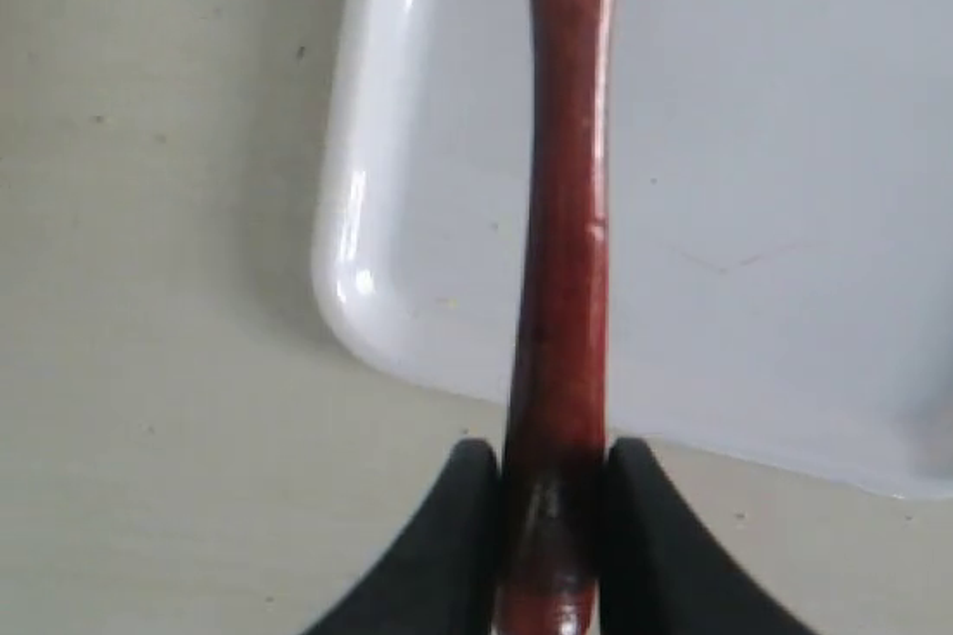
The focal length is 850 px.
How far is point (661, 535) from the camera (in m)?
0.093
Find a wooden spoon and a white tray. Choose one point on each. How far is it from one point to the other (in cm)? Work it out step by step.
Wooden spoon: pixel (564, 256), depth: about 10.6 cm
White tray: pixel (831, 170), depth: about 21.2 cm
Difference across the image: about 7.2 cm
Depth difference = 21.2 - 10.6 = 10.6 cm
Total distance = sqrt(difference across the image^2 + depth difference^2) = sqrt(7.2^2 + 10.6^2) = 12.8 cm
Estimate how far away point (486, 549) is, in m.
0.095
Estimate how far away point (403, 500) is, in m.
0.250
